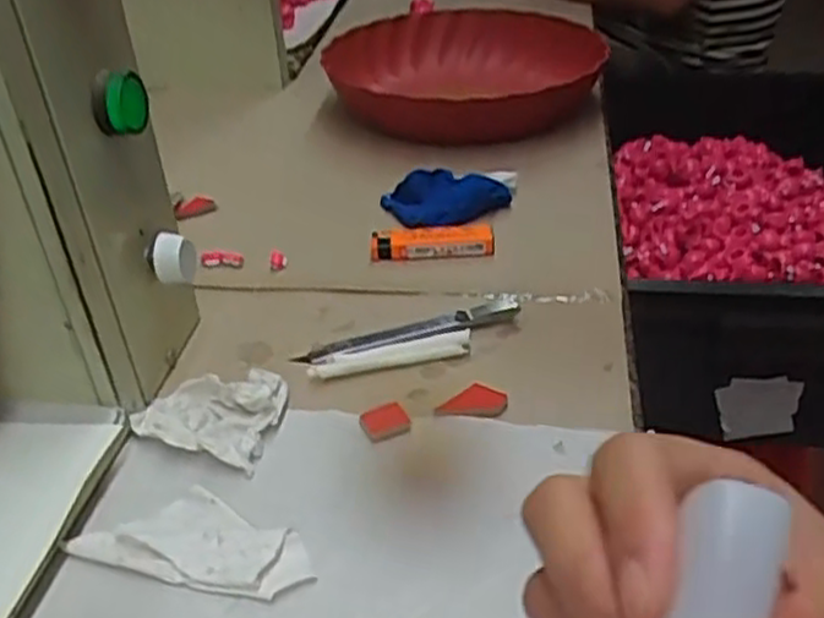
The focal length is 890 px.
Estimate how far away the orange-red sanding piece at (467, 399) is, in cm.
45.9
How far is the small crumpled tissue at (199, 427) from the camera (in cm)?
44.8
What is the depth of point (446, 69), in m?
0.756
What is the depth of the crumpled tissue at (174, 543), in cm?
38.6
